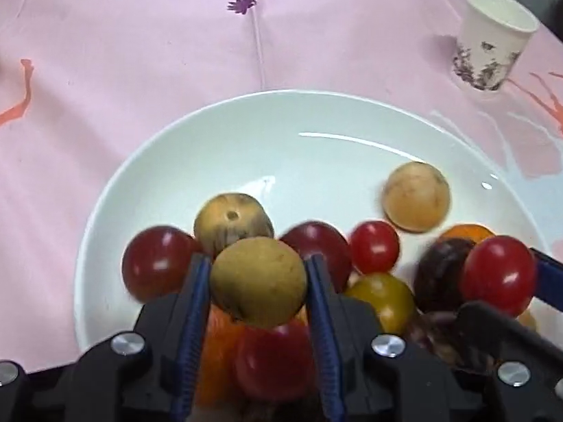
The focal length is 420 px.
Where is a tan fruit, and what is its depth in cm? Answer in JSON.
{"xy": [257, 278], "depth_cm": 10.3}
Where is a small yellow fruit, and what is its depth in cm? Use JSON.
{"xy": [227, 219], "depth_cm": 19.7}
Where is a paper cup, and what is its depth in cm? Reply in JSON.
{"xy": [497, 27], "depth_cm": 28.8}
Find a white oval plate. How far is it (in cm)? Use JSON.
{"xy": [310, 154], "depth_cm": 26.2}
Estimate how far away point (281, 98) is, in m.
0.268
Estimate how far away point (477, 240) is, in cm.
18.5
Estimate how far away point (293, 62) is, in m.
0.335
